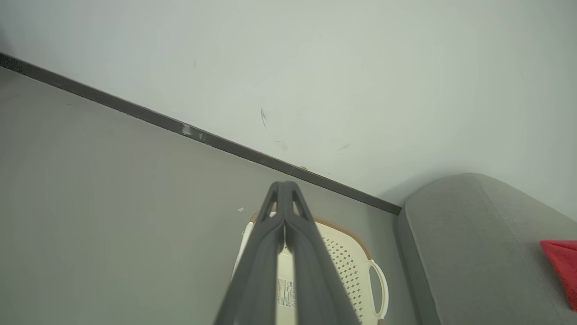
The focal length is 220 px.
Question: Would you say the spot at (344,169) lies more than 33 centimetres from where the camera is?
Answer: yep

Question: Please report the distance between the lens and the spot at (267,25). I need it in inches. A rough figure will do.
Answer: 18 inches

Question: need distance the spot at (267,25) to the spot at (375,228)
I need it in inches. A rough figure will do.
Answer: 28 inches

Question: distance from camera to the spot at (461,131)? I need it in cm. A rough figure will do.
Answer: 59 centimetres

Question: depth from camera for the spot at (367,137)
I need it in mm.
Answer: 638 millimetres

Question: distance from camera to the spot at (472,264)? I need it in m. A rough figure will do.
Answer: 0.49 metres

